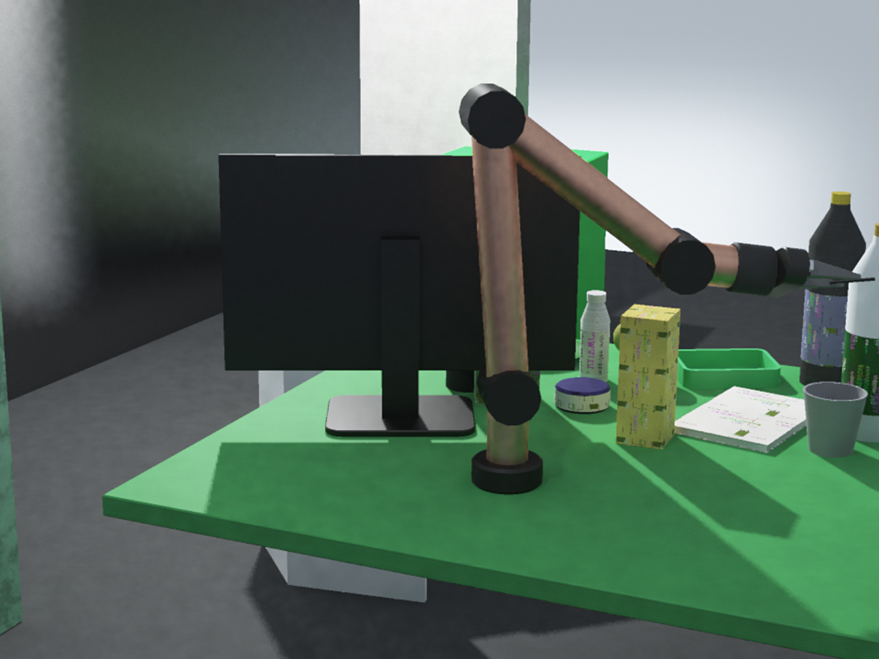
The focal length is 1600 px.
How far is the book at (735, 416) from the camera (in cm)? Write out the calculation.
Physical size ≈ 15.9 cm
Edges: (695, 409), (800, 429)
Apparent size = √((800 - 695)² + (429 - 409)²) = 107 px
Distance = focal length × physical size / apparent size = 1600 × 15.9 / 107 = 237.8 cm
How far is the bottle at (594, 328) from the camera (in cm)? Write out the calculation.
Physical size ≈ 14.0 cm
Edges: (593, 377), (596, 291)
Apparent size = √((596 - 593)² + (377 - 291)²) = 86 px
Distance = focal length × physical size / apparent size = 1600 × 14.0 / 86 = 260.5 cm
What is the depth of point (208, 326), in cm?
603.6
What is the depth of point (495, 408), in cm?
206.9
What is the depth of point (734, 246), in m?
2.086
